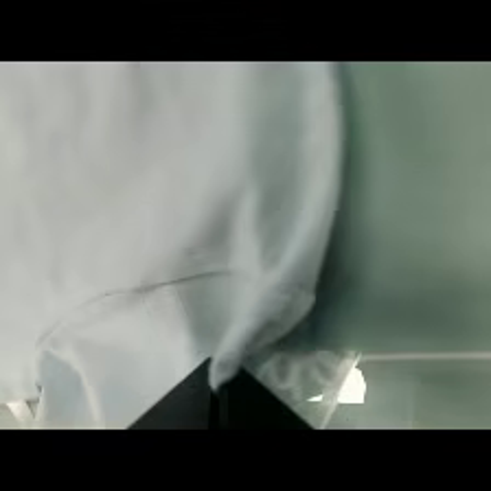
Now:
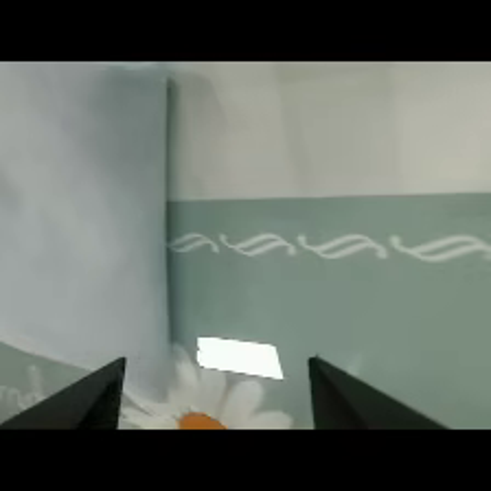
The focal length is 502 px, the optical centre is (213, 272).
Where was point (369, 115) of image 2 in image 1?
out of view
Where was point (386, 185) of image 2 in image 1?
out of view
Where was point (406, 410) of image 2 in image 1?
on the gripper
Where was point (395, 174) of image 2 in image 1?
out of view
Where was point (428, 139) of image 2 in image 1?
out of view
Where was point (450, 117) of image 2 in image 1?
out of view
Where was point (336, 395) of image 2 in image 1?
on the gripper
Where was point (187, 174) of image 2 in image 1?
out of view
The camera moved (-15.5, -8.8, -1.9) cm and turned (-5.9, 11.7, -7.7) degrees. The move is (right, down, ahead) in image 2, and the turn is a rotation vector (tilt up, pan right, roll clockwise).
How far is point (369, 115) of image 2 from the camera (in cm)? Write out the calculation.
In image 1: out of view, so can't triangulate
Estimated depth ≈ 17.4 cm
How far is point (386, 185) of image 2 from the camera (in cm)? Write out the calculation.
In image 1: out of view, so can't triangulate
Estimated depth ≈ 18.1 cm
